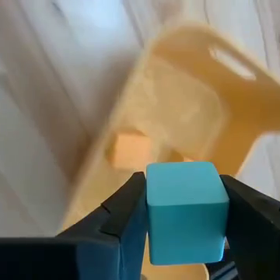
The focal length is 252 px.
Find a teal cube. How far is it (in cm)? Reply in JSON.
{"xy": [187, 209], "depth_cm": 8.6}
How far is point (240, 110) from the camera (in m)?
0.253
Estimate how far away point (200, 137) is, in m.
0.265
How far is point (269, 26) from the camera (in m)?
0.266
